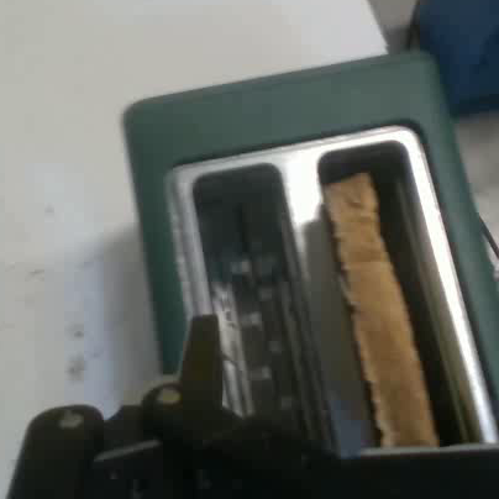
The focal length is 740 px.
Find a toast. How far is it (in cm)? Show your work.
Position in the image: (377, 315)
Endpoints: (352, 321), (406, 308)
Apparent size = √((406 - 352)² + (321 - 308)²) = 56 px
True size ≈ 1.6 cm
Distance = focal length × true size / apparent size = 740 × 1.6 / 56 = 21.1 cm
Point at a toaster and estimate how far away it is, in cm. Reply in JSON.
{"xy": [219, 129], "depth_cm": 28.6}
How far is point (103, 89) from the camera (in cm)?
46.6
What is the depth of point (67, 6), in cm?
48.2
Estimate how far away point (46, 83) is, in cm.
46.8
